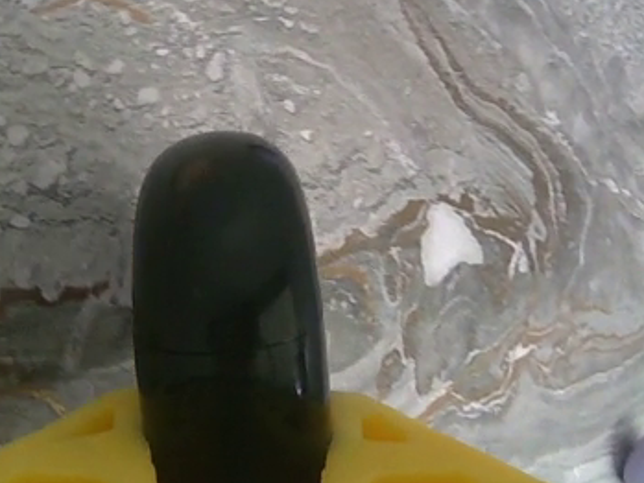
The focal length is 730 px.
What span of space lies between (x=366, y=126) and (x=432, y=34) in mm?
34

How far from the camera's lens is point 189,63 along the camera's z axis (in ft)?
0.420

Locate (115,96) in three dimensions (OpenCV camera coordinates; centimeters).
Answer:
(-3.5, -2.4, 11.8)

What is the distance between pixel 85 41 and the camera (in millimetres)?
115

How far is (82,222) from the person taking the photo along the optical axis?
4.49 inches

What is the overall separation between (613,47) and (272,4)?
134 millimetres

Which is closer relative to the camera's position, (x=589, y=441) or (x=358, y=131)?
(x=358, y=131)

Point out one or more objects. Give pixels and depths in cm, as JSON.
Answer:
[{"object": "black charging case", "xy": [229, 316], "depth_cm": 7.1}]

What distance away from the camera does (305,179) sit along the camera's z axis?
14.6 centimetres

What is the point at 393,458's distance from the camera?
75 mm

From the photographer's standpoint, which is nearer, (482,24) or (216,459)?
(216,459)

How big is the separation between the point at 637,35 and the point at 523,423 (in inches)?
5.20

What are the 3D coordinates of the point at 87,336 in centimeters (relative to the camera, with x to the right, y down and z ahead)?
(-3.8, 1.5, 11.5)

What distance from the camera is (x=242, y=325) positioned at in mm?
71

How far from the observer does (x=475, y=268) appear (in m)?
0.181

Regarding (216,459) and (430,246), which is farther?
(430,246)

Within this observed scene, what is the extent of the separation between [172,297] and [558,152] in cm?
15.9

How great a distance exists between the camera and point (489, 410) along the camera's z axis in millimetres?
182
